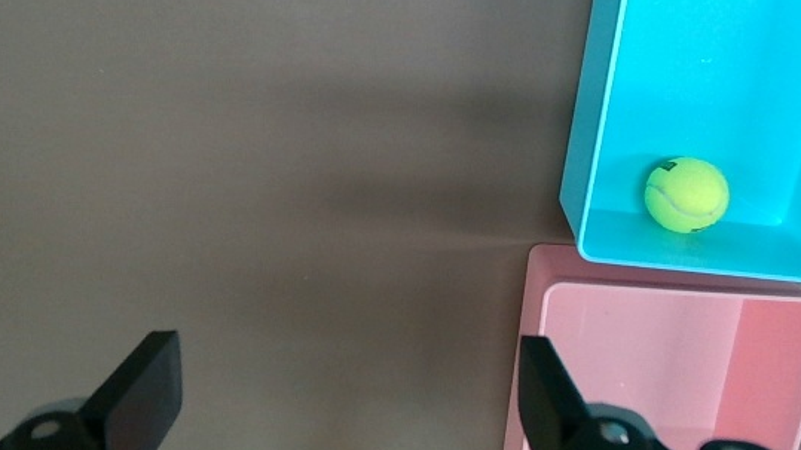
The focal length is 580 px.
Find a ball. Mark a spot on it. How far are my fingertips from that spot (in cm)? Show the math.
Where the fingertips would meet: at (355, 349), depth: about 16.4 cm
Ball: at (685, 195), depth: about 48.9 cm
Forward = object depth - fingertip depth = 48.9 - 16.4 = 32.5 cm
Right of the fingertips: about 26.1 cm
Down from the fingertips: about -1.3 cm
Straight-line distance = sqrt(forward^2 + right^2 + down^2) = sqrt(32.5^2 + 26.1^2 + (-1.3)^2) = 41.7 cm
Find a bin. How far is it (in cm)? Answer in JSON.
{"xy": [599, 66], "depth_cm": 45.8}
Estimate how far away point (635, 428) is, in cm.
10.7
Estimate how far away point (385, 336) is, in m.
0.591
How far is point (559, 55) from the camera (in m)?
0.520
